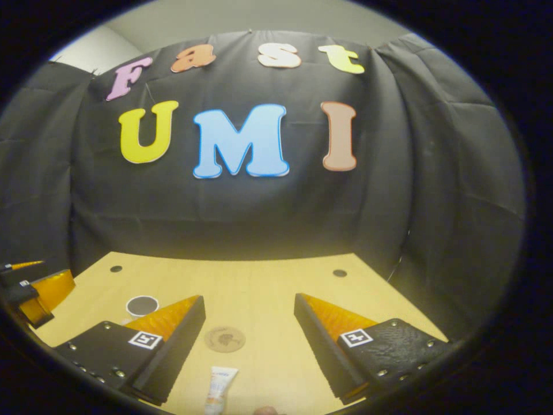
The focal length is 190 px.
What is the depth separation between the spot at pixel (x=329, y=329) and the spot at pixel (x=394, y=244), the farther of the two? Measure in inches.
25.0 inches

What is the depth separation between the spot at pixel (x=124, y=316) and the spot at pixel (x=103, y=211), the farther of the two? Measure in inches.
14.3 inches

What is the depth value of the spot at pixel (x=395, y=206)? Measure in inches.
26.9 inches

depth of the spot at pixel (x=299, y=187)
Measure in inches.
26.6 inches

